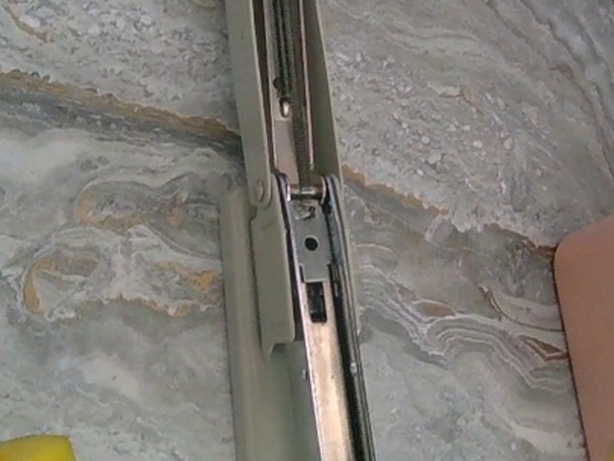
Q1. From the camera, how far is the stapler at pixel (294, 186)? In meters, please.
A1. About 0.17 meters.

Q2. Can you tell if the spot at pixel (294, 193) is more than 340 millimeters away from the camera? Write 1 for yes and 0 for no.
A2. 0

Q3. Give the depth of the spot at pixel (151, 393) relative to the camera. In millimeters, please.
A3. About 162 millimeters.

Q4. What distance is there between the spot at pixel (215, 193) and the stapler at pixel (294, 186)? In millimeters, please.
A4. About 30 millimeters.

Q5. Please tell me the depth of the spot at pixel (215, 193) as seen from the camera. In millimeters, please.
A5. About 182 millimeters.

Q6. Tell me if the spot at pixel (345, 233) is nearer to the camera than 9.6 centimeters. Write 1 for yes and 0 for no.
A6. 0

